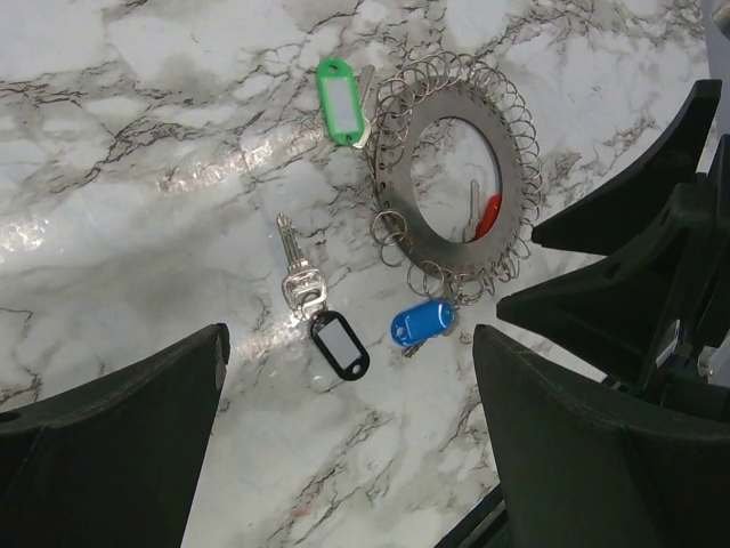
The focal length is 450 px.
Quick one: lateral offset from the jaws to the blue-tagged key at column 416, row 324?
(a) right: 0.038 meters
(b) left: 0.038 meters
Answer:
(a) right: 0.038 meters
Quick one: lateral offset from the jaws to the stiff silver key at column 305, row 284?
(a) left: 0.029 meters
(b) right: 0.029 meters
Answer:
(a) left: 0.029 meters
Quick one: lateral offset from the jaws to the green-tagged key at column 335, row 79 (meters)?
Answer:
left: 0.012 meters
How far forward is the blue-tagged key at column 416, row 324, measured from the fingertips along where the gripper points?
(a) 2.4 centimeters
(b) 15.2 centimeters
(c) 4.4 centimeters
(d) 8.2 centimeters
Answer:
(d) 8.2 centimeters
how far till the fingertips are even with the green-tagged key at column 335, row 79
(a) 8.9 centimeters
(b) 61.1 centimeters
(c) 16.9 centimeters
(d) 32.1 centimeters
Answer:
(c) 16.9 centimeters
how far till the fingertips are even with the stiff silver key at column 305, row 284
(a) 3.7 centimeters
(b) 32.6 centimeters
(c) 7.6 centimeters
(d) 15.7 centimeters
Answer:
(c) 7.6 centimeters
